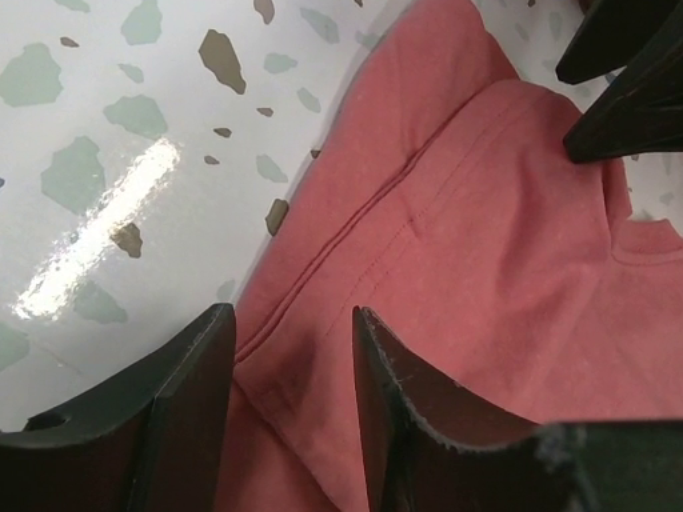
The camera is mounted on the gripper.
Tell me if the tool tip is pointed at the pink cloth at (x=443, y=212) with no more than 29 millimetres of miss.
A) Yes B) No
B
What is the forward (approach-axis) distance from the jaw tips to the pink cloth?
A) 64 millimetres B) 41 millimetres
A
